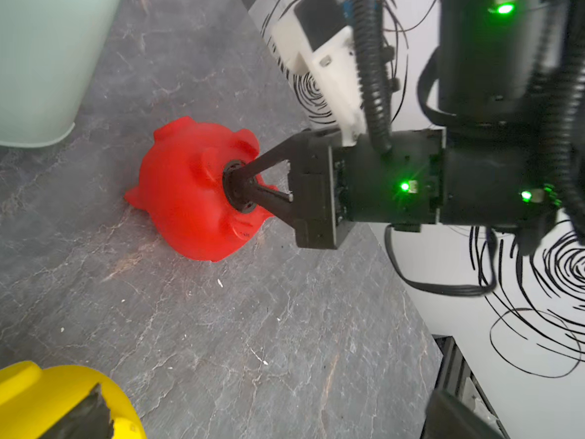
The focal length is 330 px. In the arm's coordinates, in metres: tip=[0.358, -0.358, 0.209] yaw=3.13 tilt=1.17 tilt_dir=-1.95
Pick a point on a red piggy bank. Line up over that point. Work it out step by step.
Red piggy bank: pixel (178, 192)
Going straight down, the gripper lands at: (135, 419)
Offset right in the picture ≈ 0.013 m
Offset up in the picture ≈ 0.144 m
Picture right, in the arm's axes = (cos(yaw), sin(yaw)) = (cos(3.13), sin(3.13)) = (-1.000, 0.012)
Picture up, in the arm's axes = (-sin(yaw), cos(yaw)) = (-0.012, -1.000)
Move = offset right × picture right + offset up × picture up = 0.013 × (-1.000, 0.012) + 0.144 × (-0.012, -1.000) = (-0.015, -0.144) m
Target = tip + move = (0.358, -0.358) + (-0.015, -0.144) = (0.343, -0.502) m
Distance to move = √((-0.015)² + (-0.144)²) = 0.145 m
Lined up before the move (within 0.02 m)? 0.145 ≥ 0.02, so no
